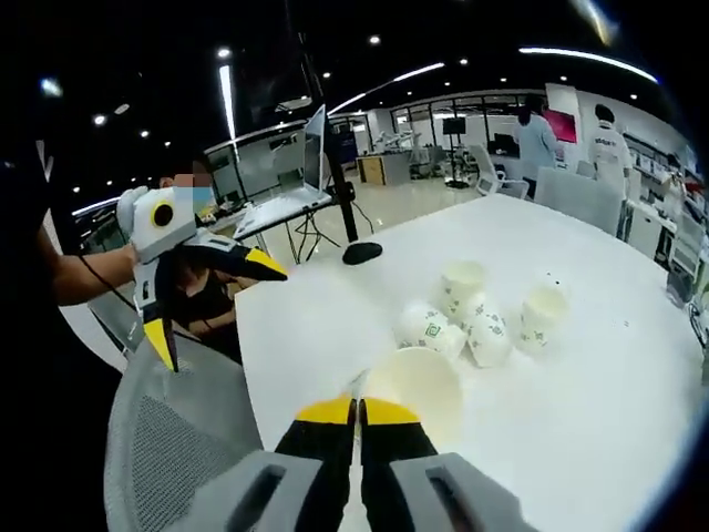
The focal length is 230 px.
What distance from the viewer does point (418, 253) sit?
56.9 centimetres

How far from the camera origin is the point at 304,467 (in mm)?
48

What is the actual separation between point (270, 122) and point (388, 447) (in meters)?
6.650

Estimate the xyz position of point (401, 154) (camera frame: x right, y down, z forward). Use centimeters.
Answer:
(101.1, -281.9, 444.4)

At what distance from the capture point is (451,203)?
3198 millimetres

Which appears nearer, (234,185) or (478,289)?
(478,289)

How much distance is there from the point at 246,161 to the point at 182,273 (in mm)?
6357

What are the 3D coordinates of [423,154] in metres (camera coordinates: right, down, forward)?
(1.615, -3.049, 4.709)

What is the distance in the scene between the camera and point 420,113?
470.6cm

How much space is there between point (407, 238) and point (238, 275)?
0.517 m

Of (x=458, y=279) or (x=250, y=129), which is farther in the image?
(x=250, y=129)

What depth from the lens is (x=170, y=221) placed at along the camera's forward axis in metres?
0.176

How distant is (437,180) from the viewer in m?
4.801

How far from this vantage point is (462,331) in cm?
27.4

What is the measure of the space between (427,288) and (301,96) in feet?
18.287

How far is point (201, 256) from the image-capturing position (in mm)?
218

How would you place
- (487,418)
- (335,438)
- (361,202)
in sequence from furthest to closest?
(361,202) > (487,418) > (335,438)

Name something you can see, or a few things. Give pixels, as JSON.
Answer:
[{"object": "chair", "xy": [199, 416]}]
